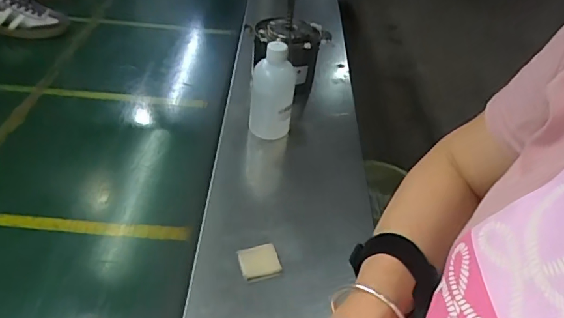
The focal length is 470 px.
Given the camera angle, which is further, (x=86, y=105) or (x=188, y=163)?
(x=86, y=105)

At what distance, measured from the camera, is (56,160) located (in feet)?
3.897

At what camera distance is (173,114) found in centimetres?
109.4

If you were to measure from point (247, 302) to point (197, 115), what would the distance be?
1.906 feet

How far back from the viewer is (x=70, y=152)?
117.2cm

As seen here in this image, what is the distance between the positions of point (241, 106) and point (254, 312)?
0.596 metres

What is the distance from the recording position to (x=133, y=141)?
1163 millimetres

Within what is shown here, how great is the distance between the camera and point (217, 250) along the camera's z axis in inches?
26.90

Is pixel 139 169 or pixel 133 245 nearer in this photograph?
pixel 133 245

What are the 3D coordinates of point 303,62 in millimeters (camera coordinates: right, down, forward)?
(50, -219, 1068)

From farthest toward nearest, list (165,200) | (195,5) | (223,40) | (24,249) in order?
(195,5) → (223,40) → (165,200) → (24,249)

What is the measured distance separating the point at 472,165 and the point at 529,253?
6.50 inches

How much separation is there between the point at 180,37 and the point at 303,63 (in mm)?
503

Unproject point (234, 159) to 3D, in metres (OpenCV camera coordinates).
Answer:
(-0.091, 0.002, 0.902)

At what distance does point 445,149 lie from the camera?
0.438 metres

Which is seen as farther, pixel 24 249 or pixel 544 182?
pixel 24 249

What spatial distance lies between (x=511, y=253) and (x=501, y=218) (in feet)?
0.080

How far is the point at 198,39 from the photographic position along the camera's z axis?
144.8 cm

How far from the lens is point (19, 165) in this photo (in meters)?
1.184

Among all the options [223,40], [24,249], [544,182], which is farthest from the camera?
[223,40]

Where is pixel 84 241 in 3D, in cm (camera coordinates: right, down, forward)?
(-30.0, 12.6, 71.4)

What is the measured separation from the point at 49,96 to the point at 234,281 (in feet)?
2.090

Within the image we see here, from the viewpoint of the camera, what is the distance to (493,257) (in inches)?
10.76
